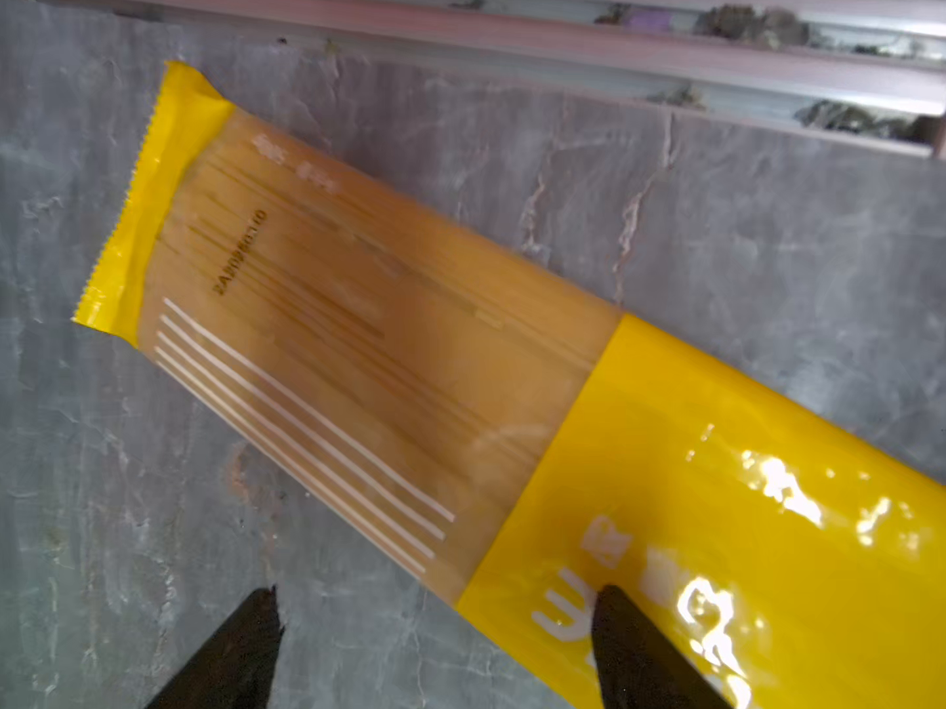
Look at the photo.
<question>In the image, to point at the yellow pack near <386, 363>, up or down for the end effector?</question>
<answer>up</answer>
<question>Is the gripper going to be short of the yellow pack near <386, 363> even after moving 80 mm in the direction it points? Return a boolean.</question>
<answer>false</answer>
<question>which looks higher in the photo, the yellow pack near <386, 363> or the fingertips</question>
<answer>the yellow pack near <386, 363></answer>
